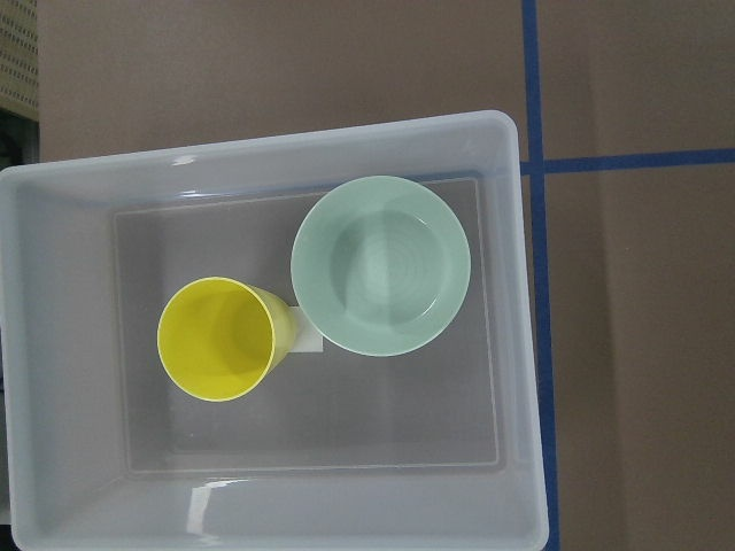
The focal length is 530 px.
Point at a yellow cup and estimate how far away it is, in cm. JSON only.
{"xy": [225, 332], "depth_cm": 39.8}
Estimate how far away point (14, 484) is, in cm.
32.8
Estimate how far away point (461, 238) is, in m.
0.350
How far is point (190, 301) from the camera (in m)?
0.353
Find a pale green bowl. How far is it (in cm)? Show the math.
Pixel: (381, 253)
Edges: (381, 176), (381, 355)
Span in the image = 355 - 176 = 179 px
Physical span: about 12.1 cm
Depth = focal length * physical span / span in the image = 530 * 12.1 / 179 = 35.8 cm
